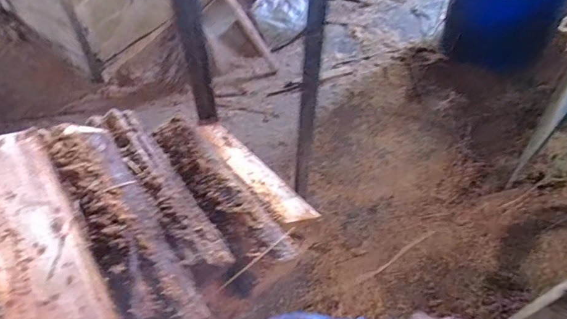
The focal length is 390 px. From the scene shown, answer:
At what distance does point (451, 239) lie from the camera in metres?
1.619

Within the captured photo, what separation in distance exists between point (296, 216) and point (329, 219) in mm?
623

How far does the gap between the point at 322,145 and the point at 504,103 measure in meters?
1.261

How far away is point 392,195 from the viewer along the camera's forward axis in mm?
1728

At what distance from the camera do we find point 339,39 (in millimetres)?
2397

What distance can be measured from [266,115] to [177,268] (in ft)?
4.493

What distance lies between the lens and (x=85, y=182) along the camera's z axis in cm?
71.6

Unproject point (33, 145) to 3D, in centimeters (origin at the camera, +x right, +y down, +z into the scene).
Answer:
(-50.3, -2.9, 74.5)

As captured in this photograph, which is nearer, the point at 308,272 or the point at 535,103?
the point at 308,272

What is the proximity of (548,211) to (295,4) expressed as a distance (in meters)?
1.758

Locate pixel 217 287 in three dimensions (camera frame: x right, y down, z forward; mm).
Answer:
(-134, 258, 764)

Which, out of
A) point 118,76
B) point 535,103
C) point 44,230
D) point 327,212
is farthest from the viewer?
point 535,103

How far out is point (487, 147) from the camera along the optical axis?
201.7 centimetres

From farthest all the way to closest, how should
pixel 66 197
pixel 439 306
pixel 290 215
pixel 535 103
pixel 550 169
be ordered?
pixel 535 103 > pixel 550 169 > pixel 439 306 > pixel 290 215 > pixel 66 197

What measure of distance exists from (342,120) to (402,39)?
924mm

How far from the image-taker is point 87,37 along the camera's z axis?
5.989ft

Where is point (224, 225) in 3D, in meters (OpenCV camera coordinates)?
(-0.130, 0.145, 0.834)

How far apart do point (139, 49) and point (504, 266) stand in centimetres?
200.0

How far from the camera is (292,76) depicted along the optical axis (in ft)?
7.023

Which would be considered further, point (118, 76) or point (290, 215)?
point (118, 76)

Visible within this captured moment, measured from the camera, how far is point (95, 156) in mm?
764

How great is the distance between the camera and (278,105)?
2.017 meters

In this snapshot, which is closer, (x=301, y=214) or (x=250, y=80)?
(x=301, y=214)
